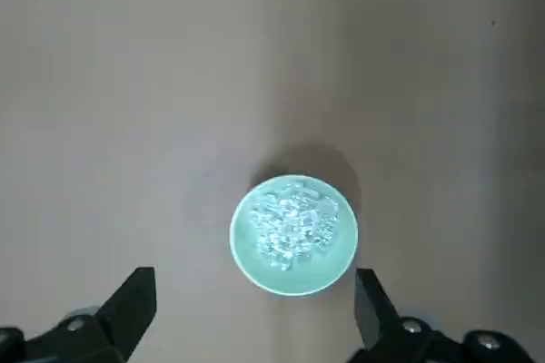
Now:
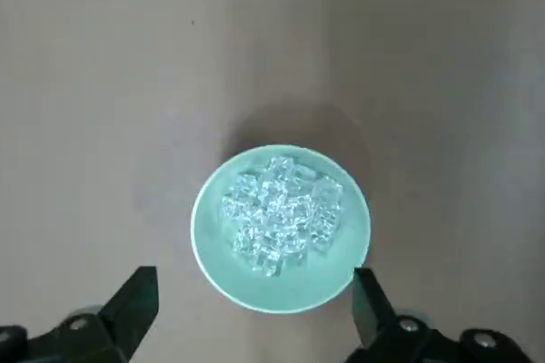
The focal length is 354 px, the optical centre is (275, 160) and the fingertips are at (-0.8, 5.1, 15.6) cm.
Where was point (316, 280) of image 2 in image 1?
[319, 272]
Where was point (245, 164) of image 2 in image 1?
[268, 187]
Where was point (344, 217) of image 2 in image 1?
[339, 226]
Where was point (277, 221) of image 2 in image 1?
[291, 229]
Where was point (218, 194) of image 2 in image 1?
[248, 209]
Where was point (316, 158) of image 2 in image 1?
[319, 184]
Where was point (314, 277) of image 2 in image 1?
[317, 270]
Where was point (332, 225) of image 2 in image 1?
[331, 232]
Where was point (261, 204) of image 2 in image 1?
[279, 216]
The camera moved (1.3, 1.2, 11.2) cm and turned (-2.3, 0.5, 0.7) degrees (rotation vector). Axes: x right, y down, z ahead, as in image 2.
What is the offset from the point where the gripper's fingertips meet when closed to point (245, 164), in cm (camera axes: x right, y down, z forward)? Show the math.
In image 1: (268, 187)
Lens distortion: small
With the camera's turn undone = (268, 187) rotated by (2.3, -0.5, -0.7) degrees = (265, 173)
Disparity in x = 265 - 245 = 20 px
Pixels from centre = 265 - 275 = -10 px
Depth = (focal length * move right - pixels from centre * move ahead) / disparity = (354 * 1.3 - (-10) * 11.2) / 20 = (460.2 - (-112)) / 20 = 572.2 / 20 = 28.6 cm
Right of the camera = (x - centre x) * depth / focal length = (245 - 275) * 28.6 / 354 = -2.4 cm
Down from the camera = (y - centre y) * depth / focal length = (164 - 160) * 28.6 / 354 = 0.3 cm
From the fingertips = (right, down, depth) - fingertips = (-2.4, 0.3, 28.6) - (-0.8, 5.1, 15.6) = (-1.6, -4.8, 13.0) cm
Between the fingers? no
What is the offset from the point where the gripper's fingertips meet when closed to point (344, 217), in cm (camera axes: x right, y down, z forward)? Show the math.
In image 1: (339, 226)
Lens distortion: small
With the camera's turn undone = (339, 226) rotated by (2.3, -0.5, -0.7) degrees = (336, 211)
Disparity in x = 336 - 344 = -8 px, too small to triangulate
Depth by eye: about 28.1 cm
Right of the camera = (x - centre x) * depth / focal length = (344 - 275) * 28.1 / 354 = 5.5 cm
Down from the camera = (y - centre y) * depth / focal length = (217 - 160) * 28.1 / 354 = 4.5 cm
From the fingertips = (right, down, depth) - fingertips = (5.5, 4.5, 28.1) - (-0.8, 5.1, 15.6) = (6.3, -0.6, 12.5) cm
Between the fingers? no
